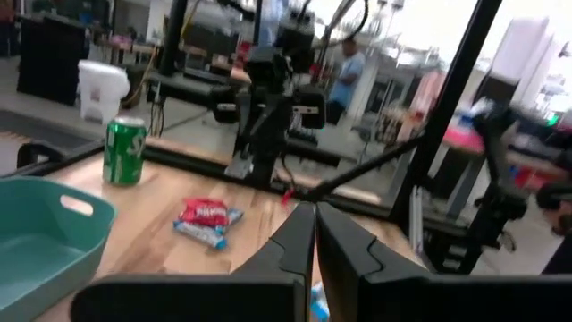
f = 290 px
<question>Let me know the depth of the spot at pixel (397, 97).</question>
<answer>379.9 cm.</answer>
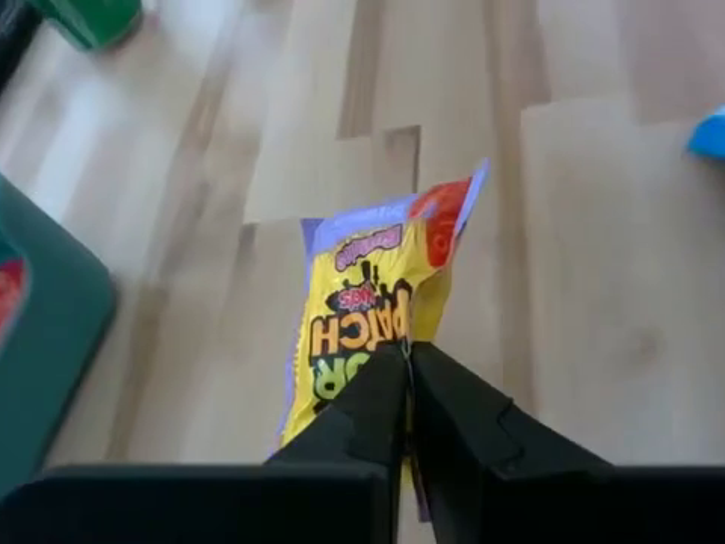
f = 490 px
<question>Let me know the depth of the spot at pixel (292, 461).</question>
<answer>5.8 cm.</answer>
